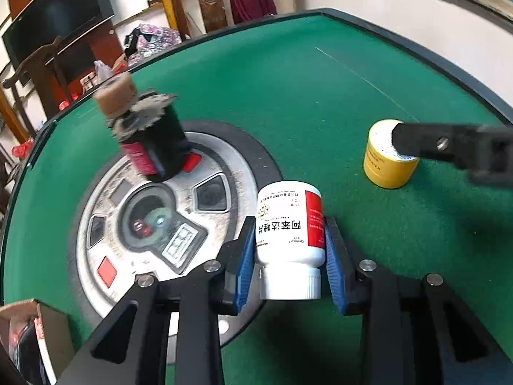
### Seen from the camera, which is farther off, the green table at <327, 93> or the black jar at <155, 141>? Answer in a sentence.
Looking at the green table at <327, 93> and the black jar at <155, 141>, the one further back is the green table.

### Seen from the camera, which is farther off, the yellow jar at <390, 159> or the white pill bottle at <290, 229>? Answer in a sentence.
Looking at the yellow jar at <390, 159> and the white pill bottle at <290, 229>, the one further back is the yellow jar.

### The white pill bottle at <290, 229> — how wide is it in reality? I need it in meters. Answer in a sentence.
Edge to edge, the white pill bottle at <290, 229> spans 0.03 m.

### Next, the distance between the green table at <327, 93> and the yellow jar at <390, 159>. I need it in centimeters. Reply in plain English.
Straight-line distance, the green table at <327, 93> to the yellow jar at <390, 159>: 13 cm.

